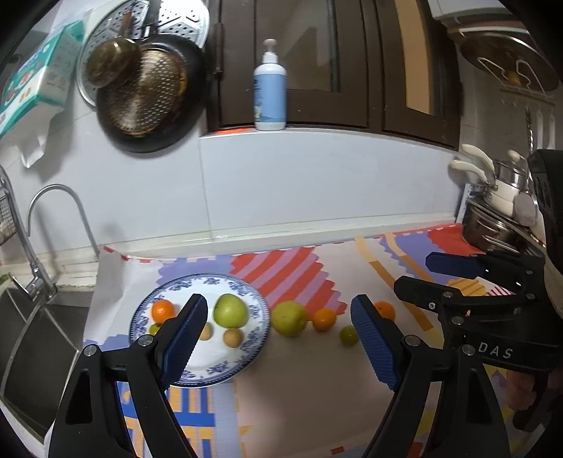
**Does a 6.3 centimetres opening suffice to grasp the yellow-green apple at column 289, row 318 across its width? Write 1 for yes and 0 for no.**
1

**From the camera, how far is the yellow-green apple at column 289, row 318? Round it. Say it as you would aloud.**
twenty-six centimetres

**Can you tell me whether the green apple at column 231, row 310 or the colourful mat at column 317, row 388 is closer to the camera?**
the colourful mat

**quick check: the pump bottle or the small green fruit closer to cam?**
the small green fruit

